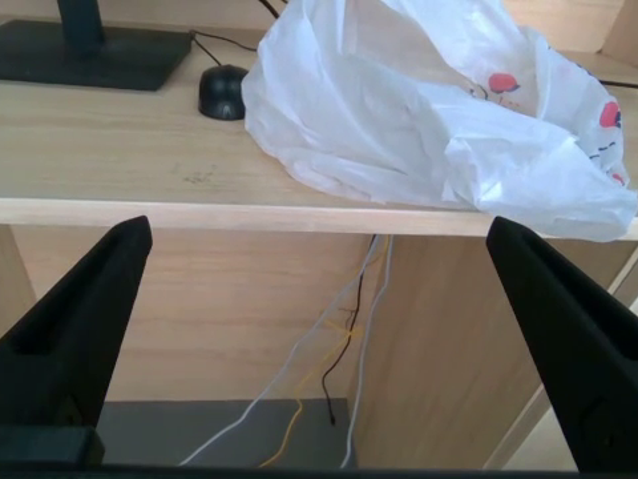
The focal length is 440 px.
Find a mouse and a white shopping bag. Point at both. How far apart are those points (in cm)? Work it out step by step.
Mouse: pixel (221, 91), depth ~ 35.8 cm
White shopping bag: pixel (437, 108), depth ~ 19.8 cm
Gap in the image plane ~ 14.0 cm
Depth gap = 35.8 - 19.8 = 16.0 cm
Distance = sqrt(gap in the image plane**2 + depth gap**2) = sqrt(14.0**2 + 16.0**2) = 21.3 cm
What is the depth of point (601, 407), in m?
0.081
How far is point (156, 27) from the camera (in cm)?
57.8
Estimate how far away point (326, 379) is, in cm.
102.2
